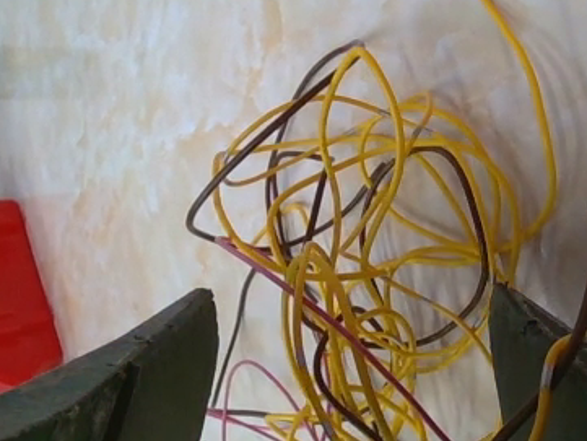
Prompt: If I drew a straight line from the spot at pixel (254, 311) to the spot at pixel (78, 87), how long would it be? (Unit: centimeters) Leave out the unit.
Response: 21.6

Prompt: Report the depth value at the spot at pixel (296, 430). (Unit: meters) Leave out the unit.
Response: 0.240

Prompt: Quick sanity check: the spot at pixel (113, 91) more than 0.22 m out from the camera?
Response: Yes.

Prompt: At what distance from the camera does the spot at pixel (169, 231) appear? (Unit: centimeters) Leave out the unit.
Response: 31.8

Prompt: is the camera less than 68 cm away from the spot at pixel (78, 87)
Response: Yes.

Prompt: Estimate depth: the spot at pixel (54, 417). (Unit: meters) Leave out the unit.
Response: 0.080

